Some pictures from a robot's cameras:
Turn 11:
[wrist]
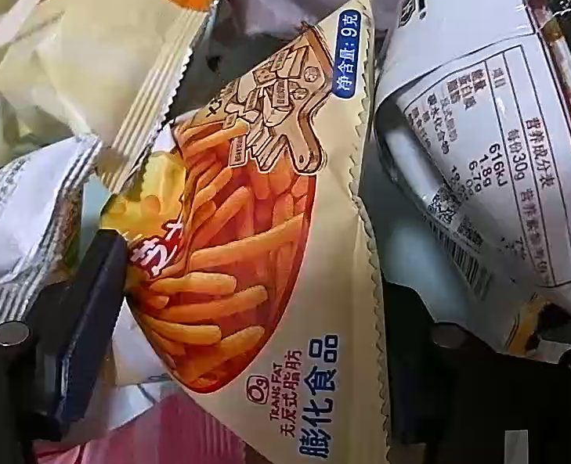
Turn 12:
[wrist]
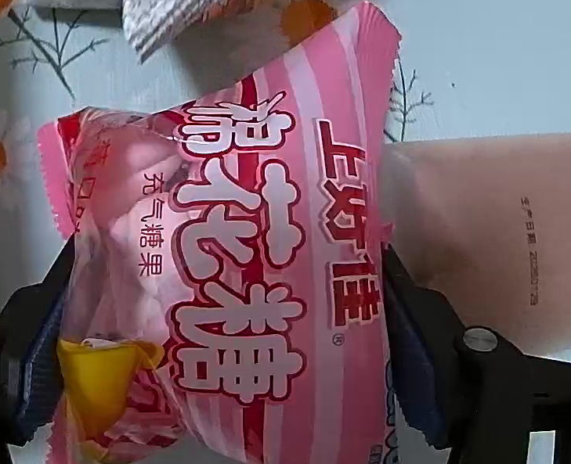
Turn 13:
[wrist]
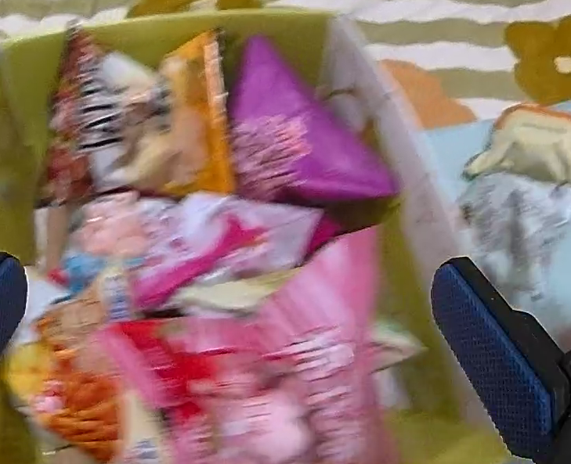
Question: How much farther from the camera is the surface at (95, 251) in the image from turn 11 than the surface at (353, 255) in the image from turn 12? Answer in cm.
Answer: 2.0 cm

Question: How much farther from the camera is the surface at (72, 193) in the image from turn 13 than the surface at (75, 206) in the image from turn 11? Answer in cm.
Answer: 14.0 cm

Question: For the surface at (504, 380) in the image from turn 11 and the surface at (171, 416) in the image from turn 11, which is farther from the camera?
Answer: the surface at (171, 416) in the image from turn 11

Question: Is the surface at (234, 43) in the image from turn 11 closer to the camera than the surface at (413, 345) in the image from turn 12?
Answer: no

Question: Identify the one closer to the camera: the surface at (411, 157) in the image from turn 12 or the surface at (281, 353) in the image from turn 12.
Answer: the surface at (281, 353) in the image from turn 12

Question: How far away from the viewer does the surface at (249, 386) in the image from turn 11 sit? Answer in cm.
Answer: approximately 9.2 cm

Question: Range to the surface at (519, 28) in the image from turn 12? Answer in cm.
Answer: approximately 15.6 cm

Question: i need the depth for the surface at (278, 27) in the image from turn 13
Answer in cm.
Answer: approximately 31.7 cm

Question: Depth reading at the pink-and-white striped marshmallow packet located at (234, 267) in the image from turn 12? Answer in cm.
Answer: approximately 8.0 cm

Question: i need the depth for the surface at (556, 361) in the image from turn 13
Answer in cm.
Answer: approximately 7.7 cm

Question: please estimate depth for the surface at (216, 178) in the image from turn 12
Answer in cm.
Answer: approximately 8.1 cm

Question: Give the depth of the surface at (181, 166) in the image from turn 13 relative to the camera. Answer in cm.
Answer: approximately 27.8 cm

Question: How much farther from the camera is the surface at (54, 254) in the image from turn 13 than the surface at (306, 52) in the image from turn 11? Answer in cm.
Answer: 20.9 cm

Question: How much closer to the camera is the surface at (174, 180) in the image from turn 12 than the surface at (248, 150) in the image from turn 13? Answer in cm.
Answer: 21.7 cm

